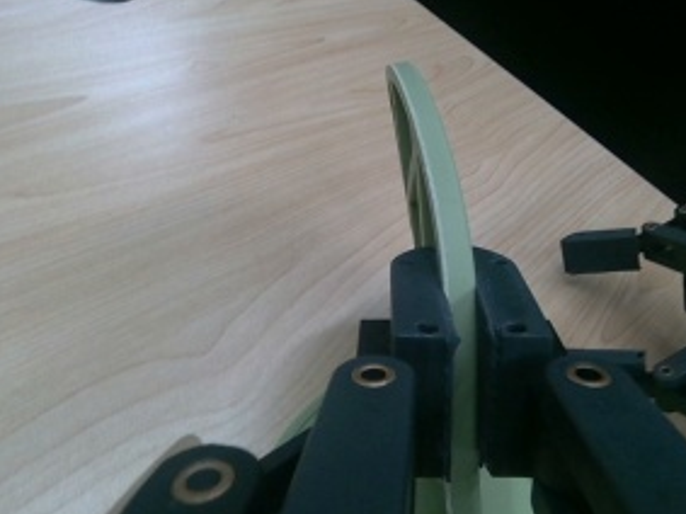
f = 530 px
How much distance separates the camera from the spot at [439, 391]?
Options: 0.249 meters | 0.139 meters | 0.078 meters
0.078 meters
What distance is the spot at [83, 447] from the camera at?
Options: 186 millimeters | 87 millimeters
186 millimeters
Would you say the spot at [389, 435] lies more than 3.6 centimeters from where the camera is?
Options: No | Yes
Yes
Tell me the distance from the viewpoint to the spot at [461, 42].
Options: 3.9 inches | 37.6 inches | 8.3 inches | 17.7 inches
17.7 inches
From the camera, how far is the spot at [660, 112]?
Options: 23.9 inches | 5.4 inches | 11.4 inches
23.9 inches
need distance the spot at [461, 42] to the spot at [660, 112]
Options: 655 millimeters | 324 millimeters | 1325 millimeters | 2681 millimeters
324 millimeters
